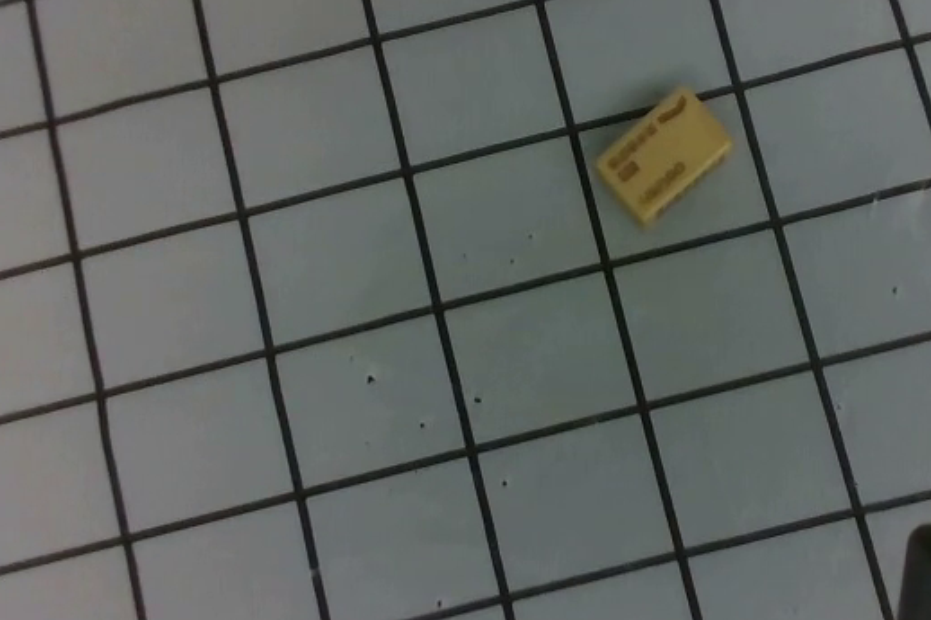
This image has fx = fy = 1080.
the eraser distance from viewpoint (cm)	31
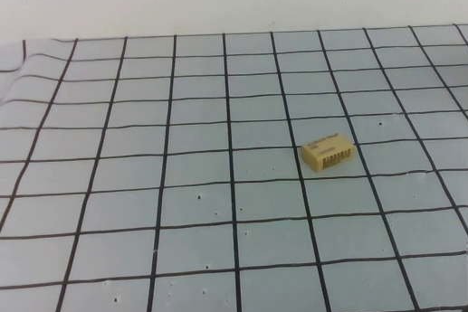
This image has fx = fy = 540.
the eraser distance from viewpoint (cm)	41
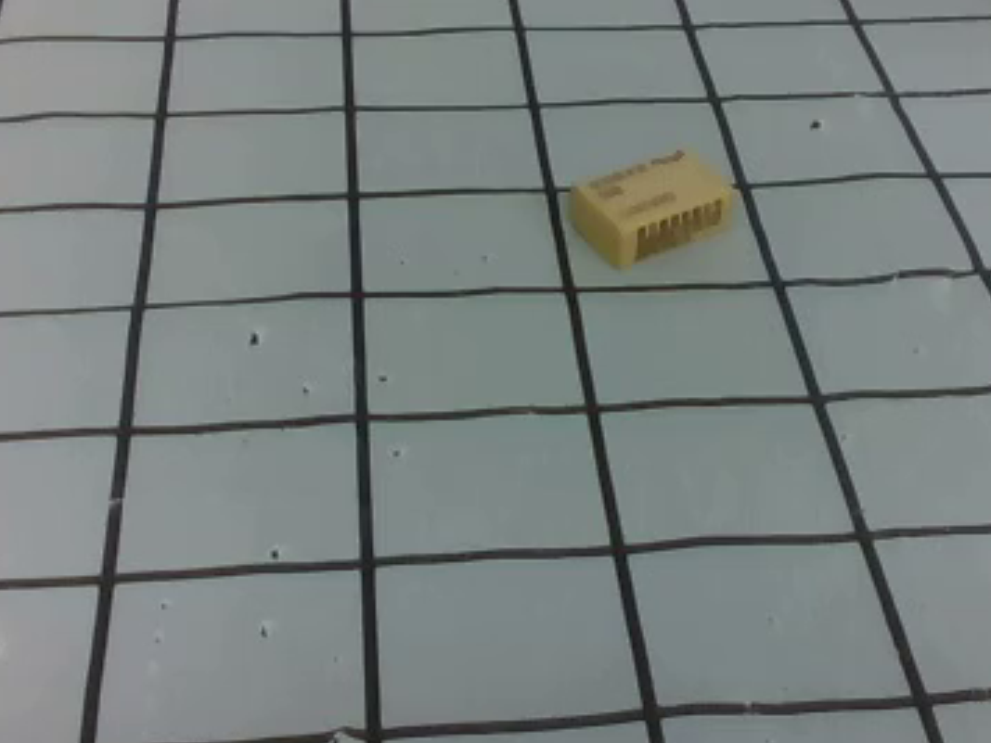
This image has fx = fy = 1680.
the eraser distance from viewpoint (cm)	41
